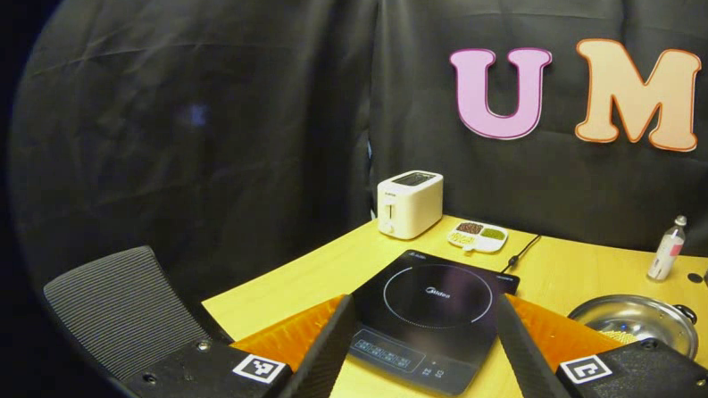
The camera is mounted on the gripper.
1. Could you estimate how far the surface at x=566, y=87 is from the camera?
501 millimetres
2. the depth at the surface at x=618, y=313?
292 millimetres
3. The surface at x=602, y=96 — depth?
440 millimetres
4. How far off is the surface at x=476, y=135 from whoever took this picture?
734 millimetres
